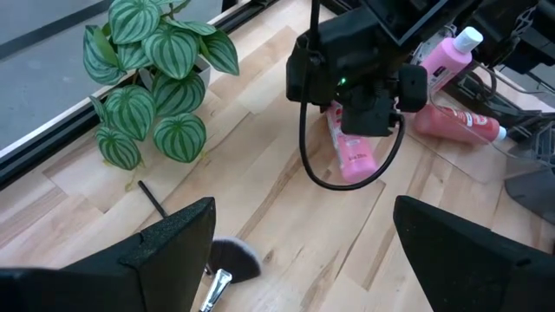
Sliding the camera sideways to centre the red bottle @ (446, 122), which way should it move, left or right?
right
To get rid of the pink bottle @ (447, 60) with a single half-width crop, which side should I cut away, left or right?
right
